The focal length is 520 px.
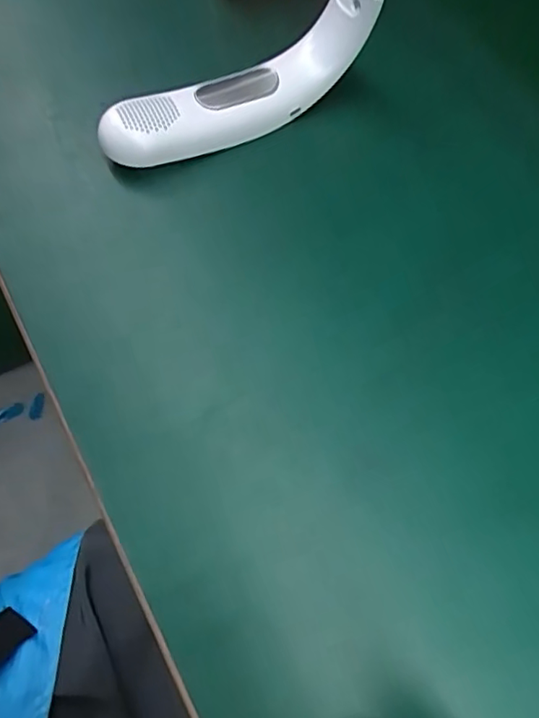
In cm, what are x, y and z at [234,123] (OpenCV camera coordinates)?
(-2.3, -15.6, 35.9)

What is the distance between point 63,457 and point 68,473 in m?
0.04

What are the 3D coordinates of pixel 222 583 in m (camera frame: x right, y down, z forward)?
(-0.062, 0.301, 0.676)

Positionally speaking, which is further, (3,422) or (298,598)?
(3,422)

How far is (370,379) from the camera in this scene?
0.60 metres

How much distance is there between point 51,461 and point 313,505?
0.72 metres

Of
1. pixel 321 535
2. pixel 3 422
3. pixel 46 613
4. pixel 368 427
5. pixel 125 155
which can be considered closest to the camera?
pixel 125 155

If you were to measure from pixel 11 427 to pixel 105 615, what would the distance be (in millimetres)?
825

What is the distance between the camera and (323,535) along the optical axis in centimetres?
67.2

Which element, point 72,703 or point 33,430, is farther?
point 33,430

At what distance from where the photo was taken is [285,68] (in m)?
0.38

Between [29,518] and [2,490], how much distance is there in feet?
0.29

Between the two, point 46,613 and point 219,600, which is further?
point 219,600

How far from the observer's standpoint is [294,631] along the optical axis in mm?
662

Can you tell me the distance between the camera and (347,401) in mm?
602

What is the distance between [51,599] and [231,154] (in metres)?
0.38

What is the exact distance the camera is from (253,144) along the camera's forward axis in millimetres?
374

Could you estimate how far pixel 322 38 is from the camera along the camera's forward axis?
1.231 feet

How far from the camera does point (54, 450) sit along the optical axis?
113.5 centimetres

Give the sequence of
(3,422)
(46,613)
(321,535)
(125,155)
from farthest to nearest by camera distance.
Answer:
(3,422)
(321,535)
(46,613)
(125,155)

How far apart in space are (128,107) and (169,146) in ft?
0.16

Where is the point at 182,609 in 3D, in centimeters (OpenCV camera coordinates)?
(-11.0, 31.8, 63.9)

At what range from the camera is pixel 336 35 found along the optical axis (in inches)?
14.37
